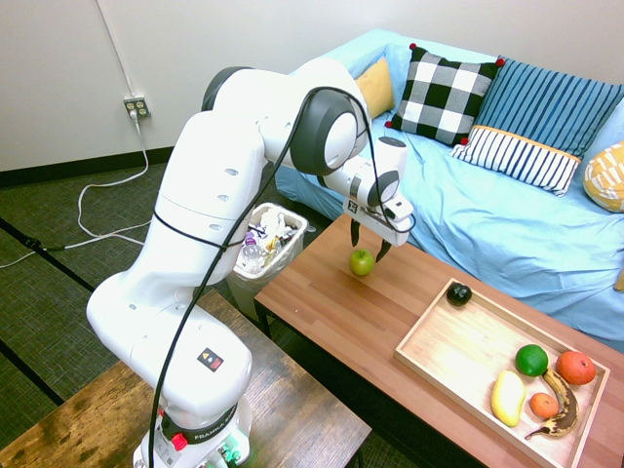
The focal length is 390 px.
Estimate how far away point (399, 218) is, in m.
0.93
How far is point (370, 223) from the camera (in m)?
1.03
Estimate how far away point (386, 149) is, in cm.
85.5
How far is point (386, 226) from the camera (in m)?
0.99
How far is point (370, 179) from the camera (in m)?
0.83
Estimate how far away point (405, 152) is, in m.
0.88
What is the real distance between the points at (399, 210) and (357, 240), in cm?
21.7
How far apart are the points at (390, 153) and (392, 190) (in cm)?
8.1
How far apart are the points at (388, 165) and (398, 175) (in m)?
0.04
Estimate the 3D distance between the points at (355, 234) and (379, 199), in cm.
28.2
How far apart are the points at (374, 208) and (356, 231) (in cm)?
24.7
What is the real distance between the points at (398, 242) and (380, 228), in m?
0.06
